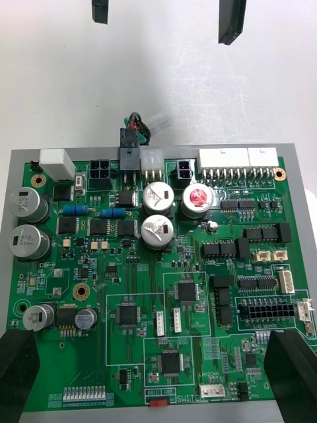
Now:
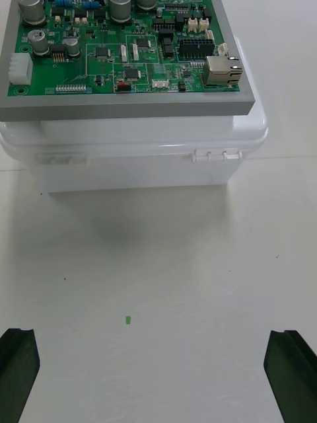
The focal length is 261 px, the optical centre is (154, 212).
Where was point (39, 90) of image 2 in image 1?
[40, 399]
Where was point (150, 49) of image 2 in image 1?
[197, 305]
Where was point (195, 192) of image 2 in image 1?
hidden
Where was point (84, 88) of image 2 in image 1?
[102, 395]
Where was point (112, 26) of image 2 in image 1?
[144, 254]
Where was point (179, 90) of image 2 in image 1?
[238, 397]
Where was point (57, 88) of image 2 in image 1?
[65, 397]
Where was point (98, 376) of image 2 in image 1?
out of view
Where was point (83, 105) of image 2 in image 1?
out of view
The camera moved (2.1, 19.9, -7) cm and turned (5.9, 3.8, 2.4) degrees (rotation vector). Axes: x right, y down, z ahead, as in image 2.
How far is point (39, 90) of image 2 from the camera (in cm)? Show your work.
Same point in image 1: (40, 399)
Lens distortion: too large to triangulate
Depth ≈ 18.6 cm
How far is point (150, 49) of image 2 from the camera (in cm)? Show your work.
Same point in image 1: (197, 305)
Lens distortion: small
Without the rotation = (197, 305) rotated by (-5.9, -3.8, -2.4) degrees = (185, 334)
Shift in y = 334 - 49 = 285 px
Pixels from centre = 334 - 212 = 122 px
Depth = (focal length · move down - pixels from centre · move ahead) / shift = (261 · 19.9 - 122 · (-7)) / 285 = (5193.9 - (-854)) / 285 = 6047.9 / 285 = 21.2 cm
